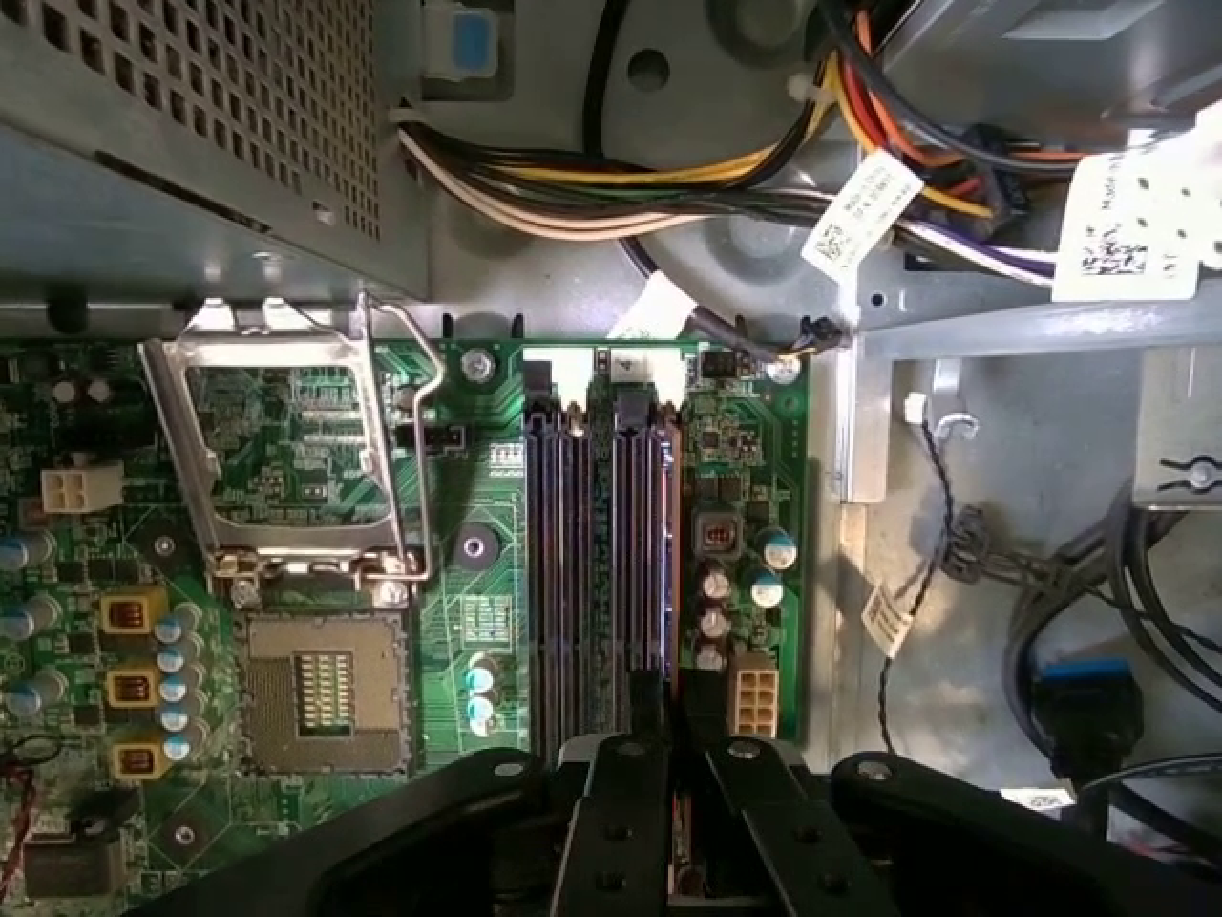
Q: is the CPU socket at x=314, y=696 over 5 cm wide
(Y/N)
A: N
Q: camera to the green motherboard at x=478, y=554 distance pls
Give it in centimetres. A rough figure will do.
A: ~18 cm
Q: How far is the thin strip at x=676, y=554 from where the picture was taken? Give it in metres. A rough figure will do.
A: ~0.17 m
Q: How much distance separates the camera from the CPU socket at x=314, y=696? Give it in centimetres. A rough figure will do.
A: ~19 cm
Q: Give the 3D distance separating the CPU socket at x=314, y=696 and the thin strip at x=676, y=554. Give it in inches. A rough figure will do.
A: ~4 in
